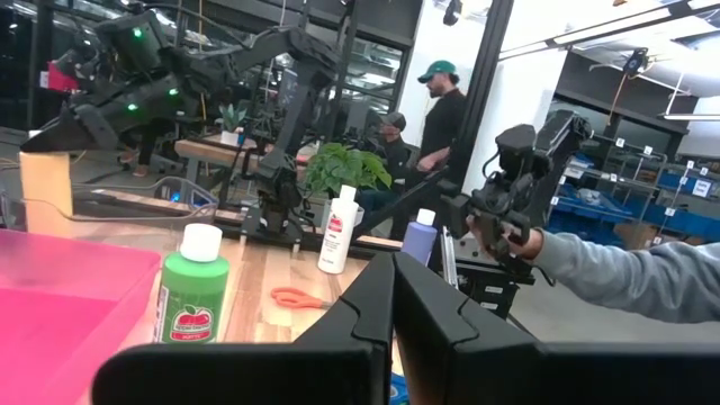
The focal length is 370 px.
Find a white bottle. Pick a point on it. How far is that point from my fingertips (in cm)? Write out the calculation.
Where the fingertips would meet: at (396, 270), depth ~ 11.0 cm
White bottle: at (343, 207), depth ~ 65.4 cm
Forward = object depth - fingertip depth = 65.4 - 11.0 = 54.4 cm
Right of the fingertips ~ -4.3 cm
Down from the fingertips ~ -1.8 cm
Straight-line distance = sqrt(forward**2 + right**2 + down**2) = sqrt(54.4**2 + (-4.3)**2 + (-1.8)**2) = 54.6 cm
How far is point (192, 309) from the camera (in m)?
0.276
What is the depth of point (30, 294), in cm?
42.3
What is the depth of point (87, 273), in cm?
43.7
